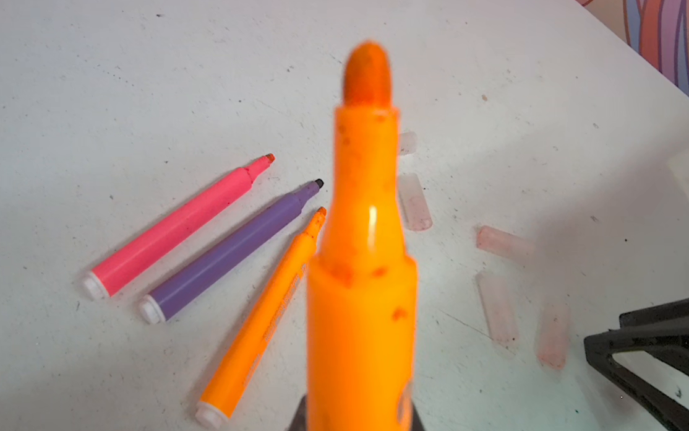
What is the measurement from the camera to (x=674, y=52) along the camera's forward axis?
21.70 inches

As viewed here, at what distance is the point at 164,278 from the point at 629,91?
0.52 metres

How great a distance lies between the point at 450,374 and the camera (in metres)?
0.24

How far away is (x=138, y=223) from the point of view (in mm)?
229

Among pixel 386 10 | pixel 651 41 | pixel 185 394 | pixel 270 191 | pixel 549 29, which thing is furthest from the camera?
pixel 651 41

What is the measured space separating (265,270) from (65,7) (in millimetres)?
240

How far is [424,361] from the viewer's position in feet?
0.77

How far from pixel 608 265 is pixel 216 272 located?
283 millimetres

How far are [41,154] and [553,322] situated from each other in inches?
12.73

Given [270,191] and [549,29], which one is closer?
[270,191]

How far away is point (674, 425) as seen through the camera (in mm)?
205

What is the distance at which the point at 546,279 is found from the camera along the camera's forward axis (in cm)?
29.0

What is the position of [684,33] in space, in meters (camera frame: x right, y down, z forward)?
(0.458, -0.229, 0.534)

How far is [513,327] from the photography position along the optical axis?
0.862 feet

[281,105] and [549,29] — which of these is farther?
[549,29]

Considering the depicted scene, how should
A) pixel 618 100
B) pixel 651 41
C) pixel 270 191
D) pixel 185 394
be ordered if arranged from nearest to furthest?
pixel 185 394
pixel 270 191
pixel 618 100
pixel 651 41

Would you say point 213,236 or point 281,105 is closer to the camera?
point 213,236

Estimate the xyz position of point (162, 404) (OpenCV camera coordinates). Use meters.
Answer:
(-0.080, 0.078, 0.192)

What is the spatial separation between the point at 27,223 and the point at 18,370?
2.69 inches

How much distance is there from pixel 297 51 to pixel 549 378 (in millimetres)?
287

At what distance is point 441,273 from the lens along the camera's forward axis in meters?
0.27

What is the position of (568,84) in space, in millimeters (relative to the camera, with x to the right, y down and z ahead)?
(243, -134, 438)

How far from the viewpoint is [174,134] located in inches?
10.47
